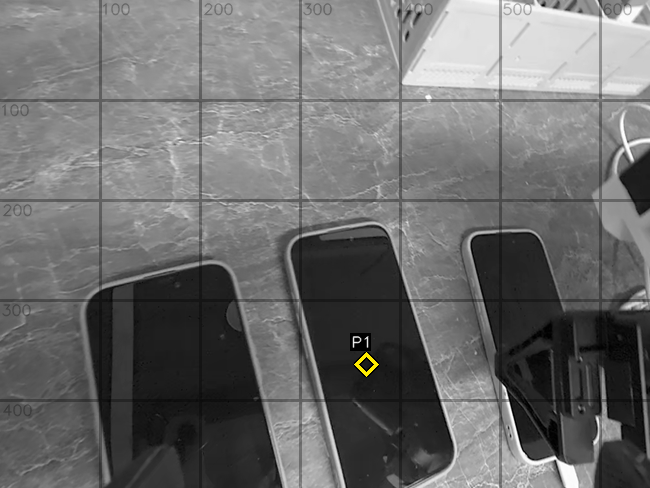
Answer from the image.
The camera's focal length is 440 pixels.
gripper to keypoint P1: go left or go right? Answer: Left
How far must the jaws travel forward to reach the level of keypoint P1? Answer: Approx. 135 mm
